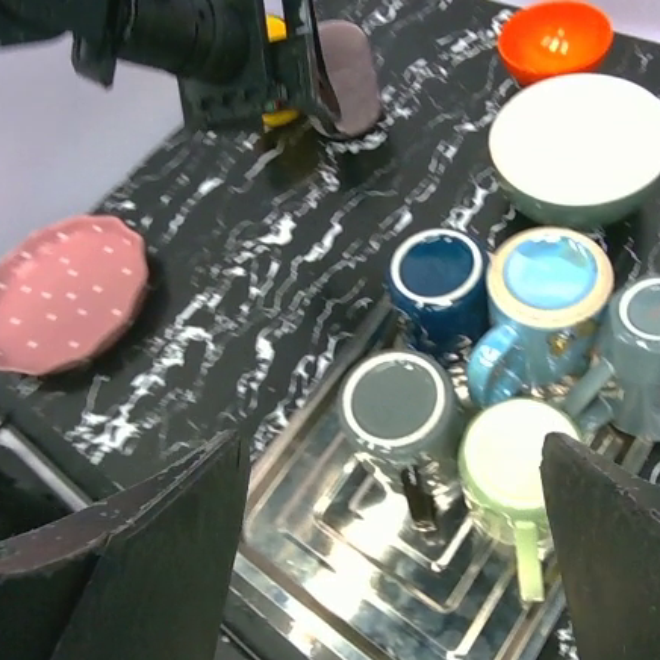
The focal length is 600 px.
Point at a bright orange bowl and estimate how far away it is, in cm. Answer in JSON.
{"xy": [551, 38], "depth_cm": 62.6}
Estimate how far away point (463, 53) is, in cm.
69.5
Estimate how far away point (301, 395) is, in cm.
52.7
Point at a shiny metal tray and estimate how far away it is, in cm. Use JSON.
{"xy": [417, 613], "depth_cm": 42.7}
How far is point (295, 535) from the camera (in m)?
0.469
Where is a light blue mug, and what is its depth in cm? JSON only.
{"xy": [551, 276], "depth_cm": 39.9}
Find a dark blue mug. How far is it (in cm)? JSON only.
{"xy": [436, 268], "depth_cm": 45.9}
